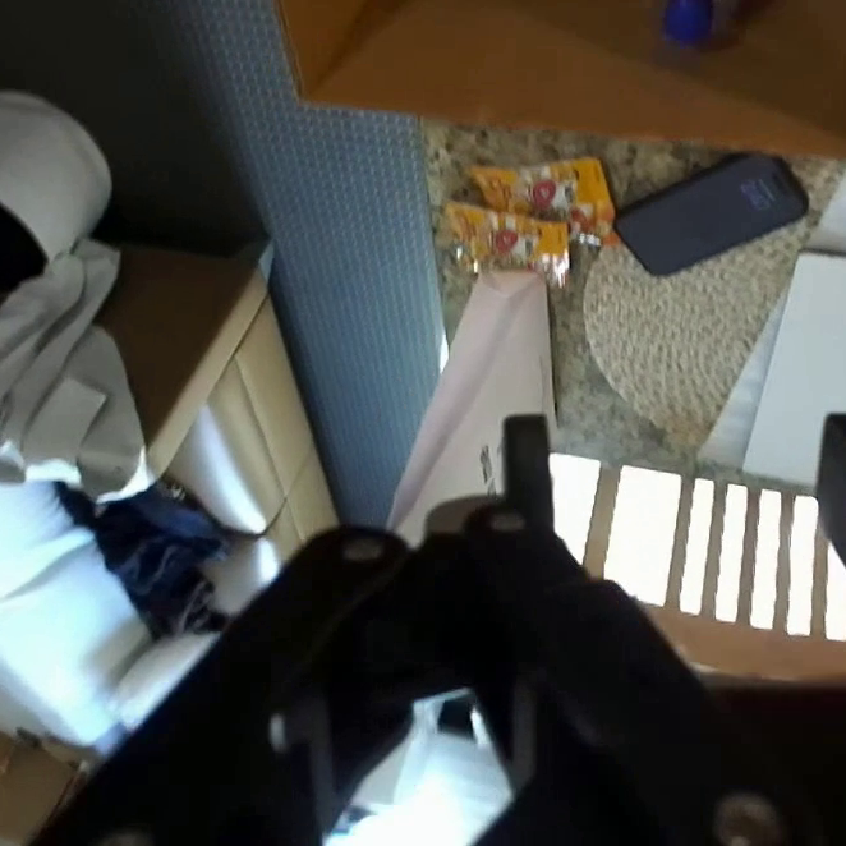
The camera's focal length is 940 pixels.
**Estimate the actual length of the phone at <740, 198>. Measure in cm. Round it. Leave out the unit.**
15

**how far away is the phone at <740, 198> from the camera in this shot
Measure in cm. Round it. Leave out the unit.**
74

